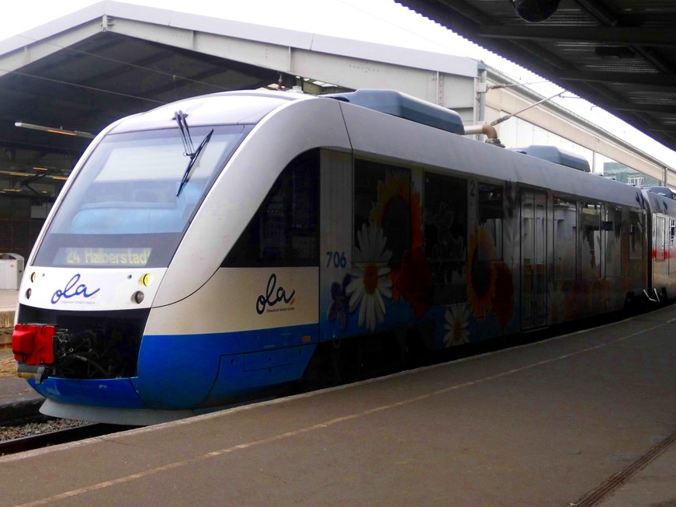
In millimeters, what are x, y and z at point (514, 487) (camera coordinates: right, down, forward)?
(1102, 1467, 5579)

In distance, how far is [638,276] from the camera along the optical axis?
2161 cm

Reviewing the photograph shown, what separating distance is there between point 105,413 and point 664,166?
158 feet

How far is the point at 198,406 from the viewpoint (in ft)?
25.2

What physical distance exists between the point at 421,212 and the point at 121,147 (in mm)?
3736

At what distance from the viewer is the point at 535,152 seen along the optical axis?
16.2 metres

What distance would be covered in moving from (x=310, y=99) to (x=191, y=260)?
2227 millimetres

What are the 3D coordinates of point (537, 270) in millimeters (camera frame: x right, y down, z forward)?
(3310, 282, 14752)

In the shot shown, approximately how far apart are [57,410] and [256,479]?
3127 mm

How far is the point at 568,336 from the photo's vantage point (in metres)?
14.1

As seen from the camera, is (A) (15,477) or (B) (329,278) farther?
(B) (329,278)

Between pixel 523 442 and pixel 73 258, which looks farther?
pixel 73 258

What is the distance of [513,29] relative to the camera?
544 inches

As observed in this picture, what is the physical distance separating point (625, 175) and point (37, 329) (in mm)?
48488

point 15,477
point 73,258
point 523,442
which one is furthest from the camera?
point 73,258

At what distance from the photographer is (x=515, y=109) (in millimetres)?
27340

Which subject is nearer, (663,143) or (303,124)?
(303,124)

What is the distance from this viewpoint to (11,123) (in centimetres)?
3452

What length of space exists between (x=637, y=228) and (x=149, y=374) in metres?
16.6

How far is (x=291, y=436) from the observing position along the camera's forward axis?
666 centimetres

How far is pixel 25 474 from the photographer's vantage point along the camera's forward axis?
5406mm

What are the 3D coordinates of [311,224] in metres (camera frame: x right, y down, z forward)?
(-0.26, -0.28, 8.57)

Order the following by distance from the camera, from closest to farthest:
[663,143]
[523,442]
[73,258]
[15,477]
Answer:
1. [15,477]
2. [523,442]
3. [73,258]
4. [663,143]
